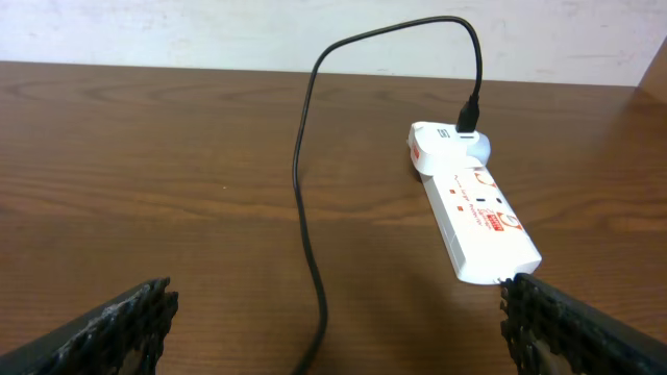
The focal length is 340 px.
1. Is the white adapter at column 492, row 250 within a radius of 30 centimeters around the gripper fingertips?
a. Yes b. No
a
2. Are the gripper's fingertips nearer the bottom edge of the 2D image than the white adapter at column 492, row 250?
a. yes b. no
a
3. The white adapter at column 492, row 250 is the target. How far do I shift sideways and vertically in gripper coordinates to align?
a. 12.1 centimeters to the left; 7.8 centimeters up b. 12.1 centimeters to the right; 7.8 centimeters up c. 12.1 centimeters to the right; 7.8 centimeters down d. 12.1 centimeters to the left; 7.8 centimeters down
c
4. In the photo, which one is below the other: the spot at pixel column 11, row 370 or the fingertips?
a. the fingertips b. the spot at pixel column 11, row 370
b
